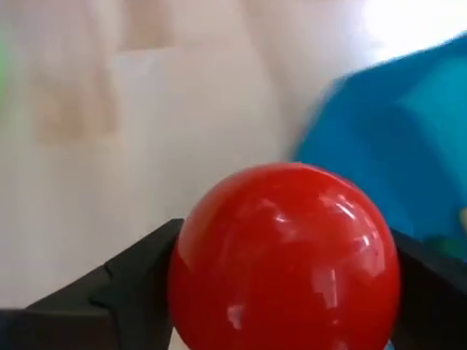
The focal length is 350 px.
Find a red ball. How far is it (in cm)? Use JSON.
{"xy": [283, 264], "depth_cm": 6.7}
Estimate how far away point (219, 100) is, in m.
0.208
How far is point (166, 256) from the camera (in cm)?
8.2
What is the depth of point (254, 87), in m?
0.216
